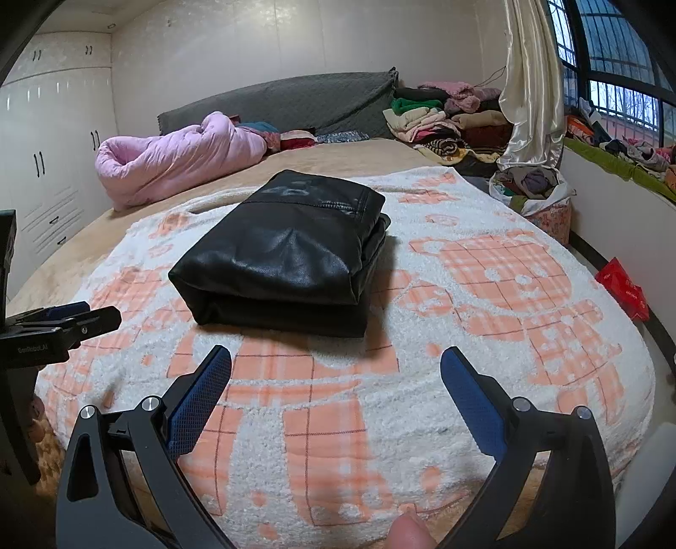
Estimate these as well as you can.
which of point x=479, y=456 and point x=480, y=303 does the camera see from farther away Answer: Point x=480, y=303.
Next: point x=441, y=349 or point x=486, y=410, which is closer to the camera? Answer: Point x=486, y=410.
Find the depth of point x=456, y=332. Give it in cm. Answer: 23.7 cm.
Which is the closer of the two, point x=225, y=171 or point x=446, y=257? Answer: Point x=446, y=257.
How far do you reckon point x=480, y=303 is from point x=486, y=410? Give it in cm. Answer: 22.8 cm.
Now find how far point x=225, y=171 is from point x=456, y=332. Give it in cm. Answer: 121.4 cm.
